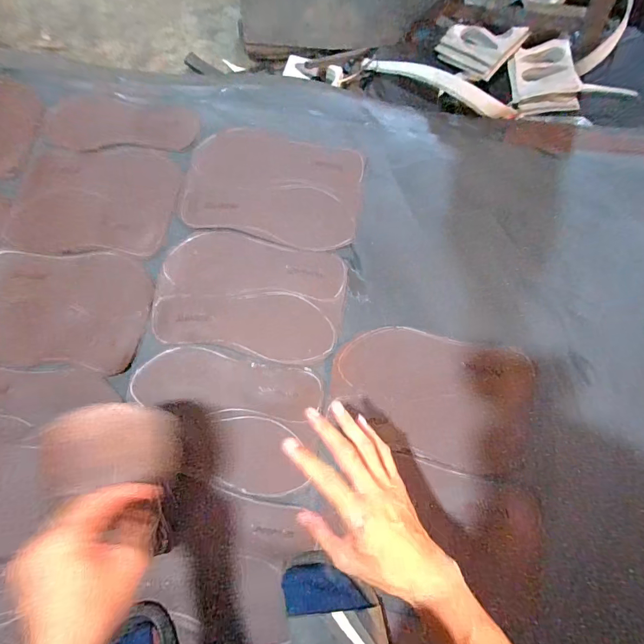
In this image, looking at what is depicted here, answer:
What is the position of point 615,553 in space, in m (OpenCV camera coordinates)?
(0.336, 0.266, 0.445)

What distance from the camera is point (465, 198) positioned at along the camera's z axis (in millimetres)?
573

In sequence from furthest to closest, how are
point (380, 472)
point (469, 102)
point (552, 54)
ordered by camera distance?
point (552, 54) → point (469, 102) → point (380, 472)

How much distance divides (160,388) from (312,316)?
229 mm

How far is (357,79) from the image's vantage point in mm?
702

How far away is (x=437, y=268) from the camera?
1.838 ft

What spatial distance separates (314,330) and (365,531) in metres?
0.274

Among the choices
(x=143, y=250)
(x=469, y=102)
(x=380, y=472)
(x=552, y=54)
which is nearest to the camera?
(x=380, y=472)

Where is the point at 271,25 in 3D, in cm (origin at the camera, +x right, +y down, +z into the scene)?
(-9.7, -57.0, 74.7)

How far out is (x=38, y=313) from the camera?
0.567 meters

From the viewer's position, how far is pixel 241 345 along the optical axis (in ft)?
1.775

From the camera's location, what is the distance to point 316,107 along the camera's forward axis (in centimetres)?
60.9

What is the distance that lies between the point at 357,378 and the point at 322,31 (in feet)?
2.230

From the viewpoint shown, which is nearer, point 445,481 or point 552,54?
point 445,481

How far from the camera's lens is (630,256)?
21.18 inches

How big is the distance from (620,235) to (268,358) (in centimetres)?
52.2

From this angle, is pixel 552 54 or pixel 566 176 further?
pixel 552 54

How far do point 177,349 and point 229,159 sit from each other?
0.294 m

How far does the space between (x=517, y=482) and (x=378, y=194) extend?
0.437 metres

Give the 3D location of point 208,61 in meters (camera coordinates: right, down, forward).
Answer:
(-0.213, -0.489, 0.730)

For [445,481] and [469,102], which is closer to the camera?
[445,481]

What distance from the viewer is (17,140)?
65.5 cm

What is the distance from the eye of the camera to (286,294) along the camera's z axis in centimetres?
55.5
